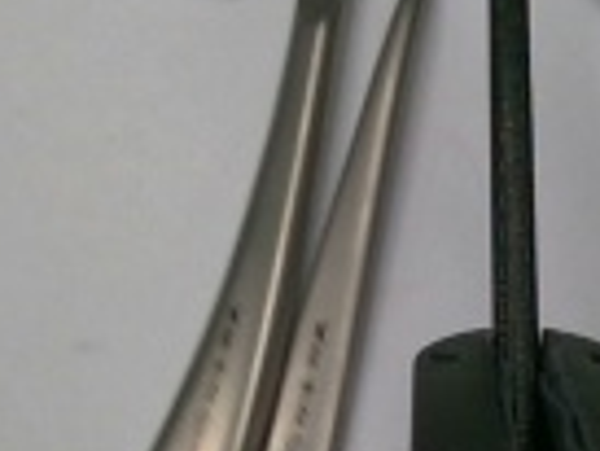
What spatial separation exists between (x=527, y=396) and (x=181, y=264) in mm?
102

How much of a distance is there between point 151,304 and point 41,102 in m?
0.059

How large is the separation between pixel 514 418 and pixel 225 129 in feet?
0.400

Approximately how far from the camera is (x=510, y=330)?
0.091m

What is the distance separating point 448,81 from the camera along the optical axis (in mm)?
193

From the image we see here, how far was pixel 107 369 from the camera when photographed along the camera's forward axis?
17.1 cm

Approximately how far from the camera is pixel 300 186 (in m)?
0.179

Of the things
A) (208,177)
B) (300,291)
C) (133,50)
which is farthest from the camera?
(133,50)

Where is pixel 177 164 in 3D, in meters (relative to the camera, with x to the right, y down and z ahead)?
(-0.024, -0.012, 0.195)

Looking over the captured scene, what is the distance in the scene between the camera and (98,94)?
211mm

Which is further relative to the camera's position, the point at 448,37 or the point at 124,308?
the point at 448,37

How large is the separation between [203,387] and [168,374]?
0.033ft

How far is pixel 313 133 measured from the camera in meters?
0.186

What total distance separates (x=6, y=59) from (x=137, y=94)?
0.035 meters

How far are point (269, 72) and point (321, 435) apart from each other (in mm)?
83

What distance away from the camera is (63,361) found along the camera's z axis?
174 millimetres

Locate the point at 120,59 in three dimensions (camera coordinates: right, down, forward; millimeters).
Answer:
(-37, -35, 215)

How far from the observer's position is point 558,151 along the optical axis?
0.178 meters

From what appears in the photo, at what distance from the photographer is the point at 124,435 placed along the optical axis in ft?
0.533

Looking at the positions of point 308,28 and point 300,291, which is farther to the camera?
point 308,28

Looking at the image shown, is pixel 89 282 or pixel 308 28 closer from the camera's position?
pixel 89 282

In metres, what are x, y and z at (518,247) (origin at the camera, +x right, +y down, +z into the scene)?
(0.022, 0.002, 0.094)

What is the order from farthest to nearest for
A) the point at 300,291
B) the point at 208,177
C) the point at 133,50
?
the point at 133,50
the point at 208,177
the point at 300,291
